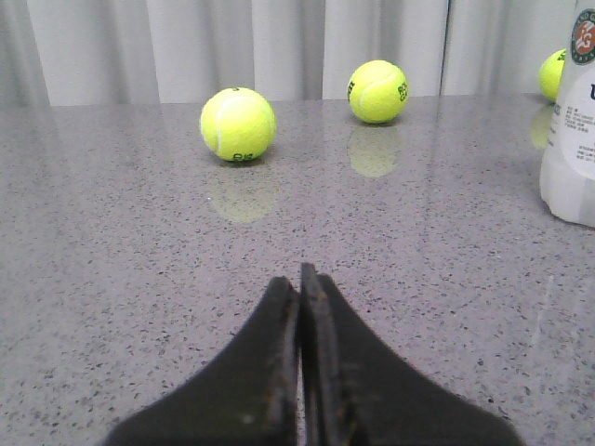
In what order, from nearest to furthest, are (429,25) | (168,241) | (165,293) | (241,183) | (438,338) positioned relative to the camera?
(438,338), (165,293), (168,241), (241,183), (429,25)

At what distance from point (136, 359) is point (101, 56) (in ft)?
1.785

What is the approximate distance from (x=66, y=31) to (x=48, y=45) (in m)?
0.032

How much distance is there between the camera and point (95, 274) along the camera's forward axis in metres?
0.270

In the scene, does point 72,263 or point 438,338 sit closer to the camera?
point 438,338

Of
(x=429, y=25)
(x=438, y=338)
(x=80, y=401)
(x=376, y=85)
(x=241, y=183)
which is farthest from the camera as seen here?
(x=429, y=25)

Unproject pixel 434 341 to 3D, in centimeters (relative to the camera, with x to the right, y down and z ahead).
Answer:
(6.2, 6.3, 20.8)

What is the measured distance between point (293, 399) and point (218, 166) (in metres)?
0.357

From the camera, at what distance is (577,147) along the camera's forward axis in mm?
278

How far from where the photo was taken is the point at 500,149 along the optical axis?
1.420 feet

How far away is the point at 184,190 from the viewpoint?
14.76 inches

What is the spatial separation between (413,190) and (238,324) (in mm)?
192

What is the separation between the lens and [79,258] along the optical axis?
286mm

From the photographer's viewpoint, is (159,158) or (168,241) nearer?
(168,241)

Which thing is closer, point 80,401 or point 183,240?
point 80,401

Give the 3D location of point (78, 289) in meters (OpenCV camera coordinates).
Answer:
(-0.123, 0.049, 0.258)

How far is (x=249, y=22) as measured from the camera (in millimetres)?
603

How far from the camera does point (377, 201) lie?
1.125 ft

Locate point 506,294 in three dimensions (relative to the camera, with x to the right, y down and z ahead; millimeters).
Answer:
(107, 47, 237)

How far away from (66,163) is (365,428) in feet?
1.509

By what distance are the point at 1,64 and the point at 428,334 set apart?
693 mm

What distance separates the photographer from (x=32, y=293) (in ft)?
0.840

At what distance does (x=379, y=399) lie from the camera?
65 millimetres
